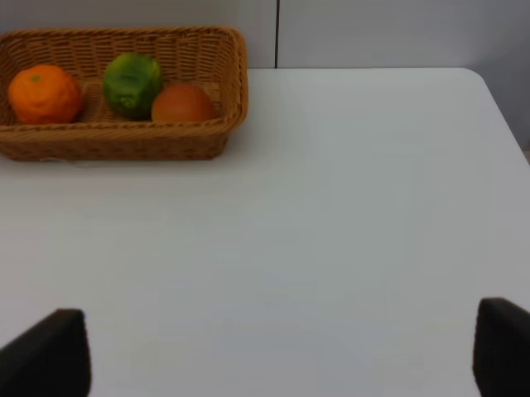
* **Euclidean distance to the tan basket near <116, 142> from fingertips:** 44 cm
